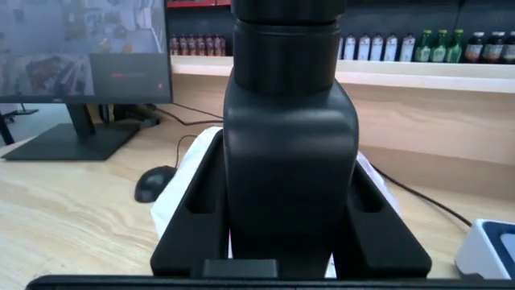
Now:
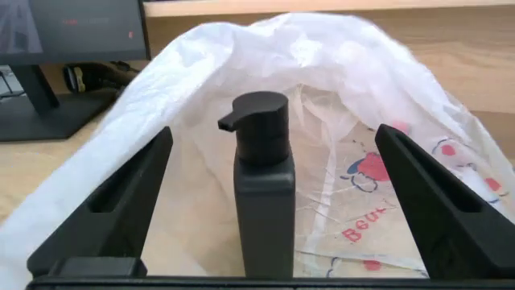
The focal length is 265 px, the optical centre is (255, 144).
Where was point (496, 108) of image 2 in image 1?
[429, 151]
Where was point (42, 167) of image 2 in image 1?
[89, 181]
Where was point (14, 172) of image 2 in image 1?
[69, 183]
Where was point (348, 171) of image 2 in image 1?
hidden
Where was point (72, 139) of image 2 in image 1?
[109, 161]
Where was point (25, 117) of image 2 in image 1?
[71, 141]
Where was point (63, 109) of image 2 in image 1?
[98, 136]
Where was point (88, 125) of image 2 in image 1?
[121, 150]
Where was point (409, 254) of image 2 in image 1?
hidden
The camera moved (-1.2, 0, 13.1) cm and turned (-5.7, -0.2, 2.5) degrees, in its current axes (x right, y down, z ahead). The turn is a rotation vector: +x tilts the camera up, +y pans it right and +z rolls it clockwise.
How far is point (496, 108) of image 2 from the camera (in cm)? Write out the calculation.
In image 1: (429, 151)
Lens distortion: small
Without the rotation = (429, 151) rotated by (5.7, 0.2, -2.5) degrees = (431, 117)
Disparity in x = 431 - 496 = -65 px
Pixels from centre = 431 - 255 = 176 px
Depth = (focal length * move right - pixels from centre * move ahead) / disparity = (265 * (-1.2) - 176 * 13.1) / (-65) = (-318 - 2305.6) / (-65) = -2623.6 / (-65) = 40.4 cm
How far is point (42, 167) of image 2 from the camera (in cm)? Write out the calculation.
In image 1: (89, 181)
Lens distortion: small
Without the rotation = (89, 181) rotated by (5.7, 0.2, -2.5) degrees = (93, 161)
Disparity in x = 93 - 42 = 51 px
Pixels from centre = 93 - 255 = -162 px
Depth = (focal length * move right - pixels from centre * move ahead) / disparity = (265 * (-1.2) - (-162) * 13.1) / 51 = (-318 - (-2122.2)) / 51 = 1804.2 / 51 = 35.4 cm
